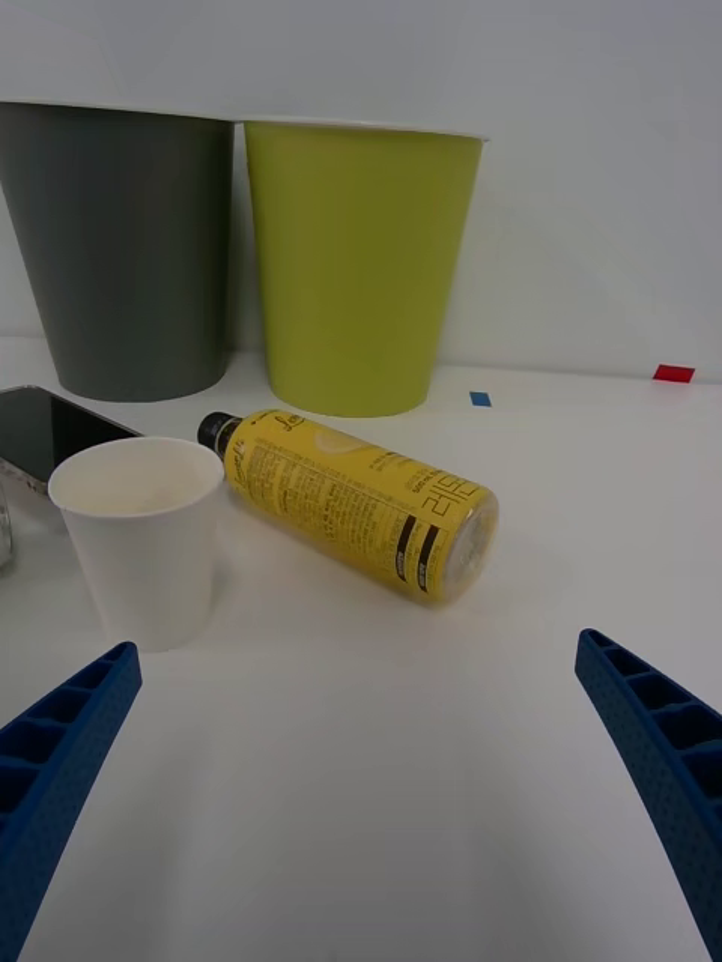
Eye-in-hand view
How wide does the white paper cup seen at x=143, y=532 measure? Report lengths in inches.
around 2.4 inches

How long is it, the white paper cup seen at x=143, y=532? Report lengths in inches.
around 3.9 inches

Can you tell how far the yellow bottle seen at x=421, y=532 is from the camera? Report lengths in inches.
around 11.4 inches

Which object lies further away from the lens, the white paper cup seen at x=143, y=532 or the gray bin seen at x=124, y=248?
the gray bin

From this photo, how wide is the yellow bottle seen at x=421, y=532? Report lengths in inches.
around 2.6 inches

